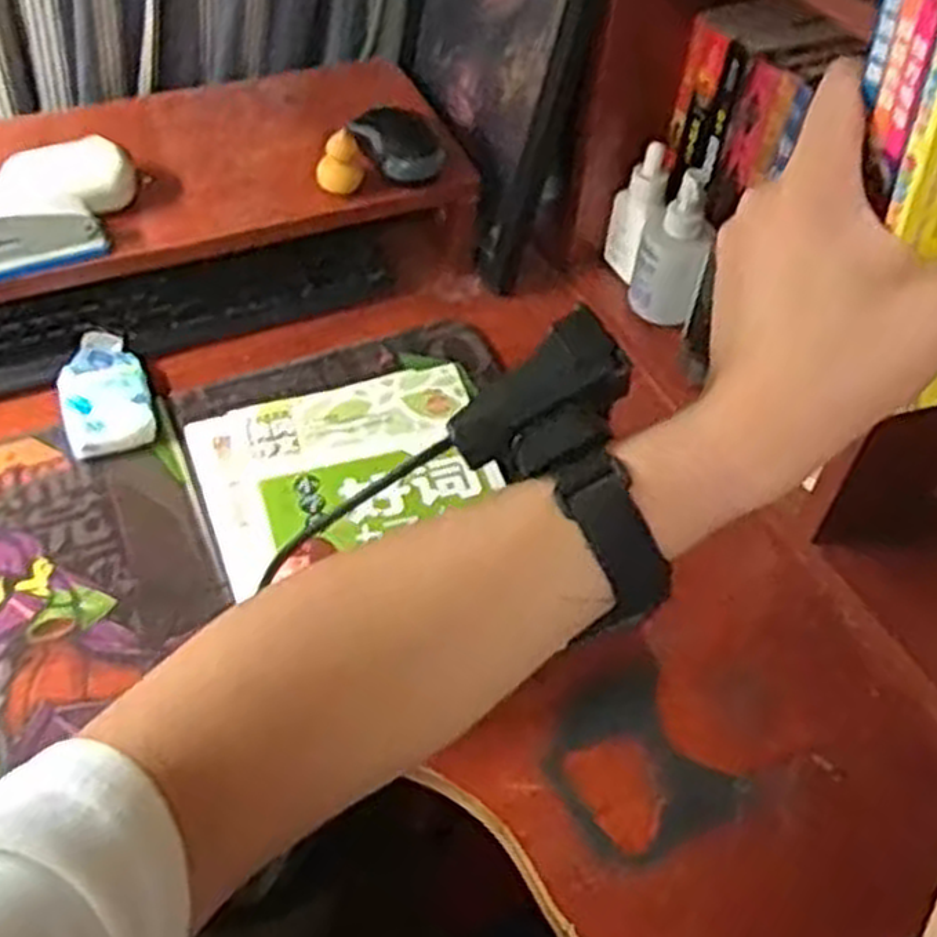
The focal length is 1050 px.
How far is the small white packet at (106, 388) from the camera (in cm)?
73.7
